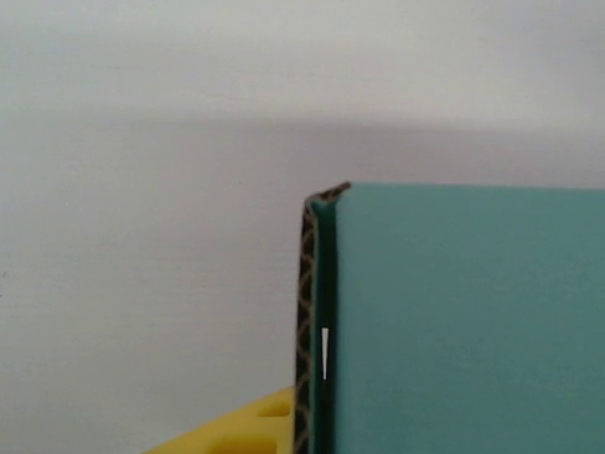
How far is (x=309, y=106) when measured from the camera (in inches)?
9.68

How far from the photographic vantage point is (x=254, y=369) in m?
0.188

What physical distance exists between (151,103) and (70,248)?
3.04 inches

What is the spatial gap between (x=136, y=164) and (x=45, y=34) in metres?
0.083

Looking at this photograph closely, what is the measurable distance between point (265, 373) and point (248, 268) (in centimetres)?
4.3

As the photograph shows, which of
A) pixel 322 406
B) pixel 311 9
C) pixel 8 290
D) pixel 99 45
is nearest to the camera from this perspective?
pixel 322 406

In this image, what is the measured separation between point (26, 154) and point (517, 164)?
0.235m

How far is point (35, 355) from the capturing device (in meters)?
0.177

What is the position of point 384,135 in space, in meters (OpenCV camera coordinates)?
(0.042, -0.046, 0.247)

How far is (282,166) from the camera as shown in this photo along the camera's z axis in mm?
228

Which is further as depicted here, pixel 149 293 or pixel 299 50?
pixel 299 50

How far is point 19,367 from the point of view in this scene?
175mm

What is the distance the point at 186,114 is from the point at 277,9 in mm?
88

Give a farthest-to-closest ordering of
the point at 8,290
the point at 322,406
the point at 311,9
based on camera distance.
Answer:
the point at 311,9, the point at 8,290, the point at 322,406

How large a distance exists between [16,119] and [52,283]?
0.253 ft

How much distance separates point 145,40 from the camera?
245 millimetres

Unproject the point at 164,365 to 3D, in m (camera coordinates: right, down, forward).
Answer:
(-0.051, 0.051, 0.183)

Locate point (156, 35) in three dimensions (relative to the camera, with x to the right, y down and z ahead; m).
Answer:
(-0.072, -0.095, 0.247)

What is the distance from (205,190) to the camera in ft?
0.709

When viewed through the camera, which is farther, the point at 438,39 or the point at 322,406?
the point at 438,39

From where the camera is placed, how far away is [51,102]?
0.221 meters

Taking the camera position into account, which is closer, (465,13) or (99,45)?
(99,45)

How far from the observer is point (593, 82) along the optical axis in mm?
295
